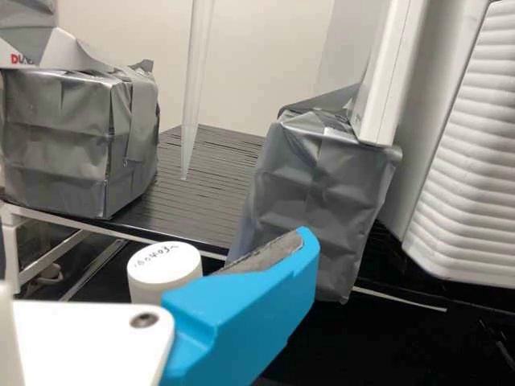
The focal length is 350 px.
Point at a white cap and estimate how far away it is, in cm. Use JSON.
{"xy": [159, 267], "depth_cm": 18.5}
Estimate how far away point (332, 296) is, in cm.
26.4
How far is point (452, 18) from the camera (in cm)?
22.8
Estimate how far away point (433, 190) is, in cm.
22.6
